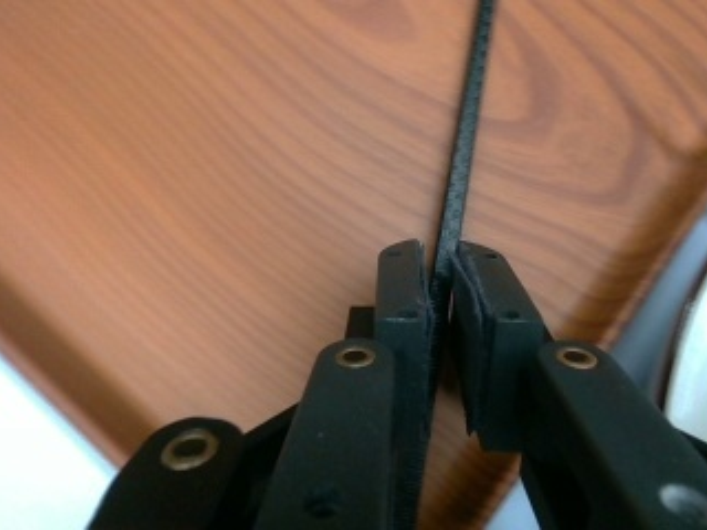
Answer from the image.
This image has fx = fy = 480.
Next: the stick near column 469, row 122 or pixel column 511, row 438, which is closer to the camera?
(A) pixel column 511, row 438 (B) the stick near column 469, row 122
A

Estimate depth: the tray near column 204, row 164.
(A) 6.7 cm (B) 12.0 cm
B

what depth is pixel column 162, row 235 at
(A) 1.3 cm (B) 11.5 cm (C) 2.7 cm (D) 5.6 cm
B

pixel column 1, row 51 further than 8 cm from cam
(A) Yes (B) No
A

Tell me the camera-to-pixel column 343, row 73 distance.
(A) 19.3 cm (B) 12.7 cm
B

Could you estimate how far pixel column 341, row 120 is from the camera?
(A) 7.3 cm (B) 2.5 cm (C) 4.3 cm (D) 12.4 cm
D

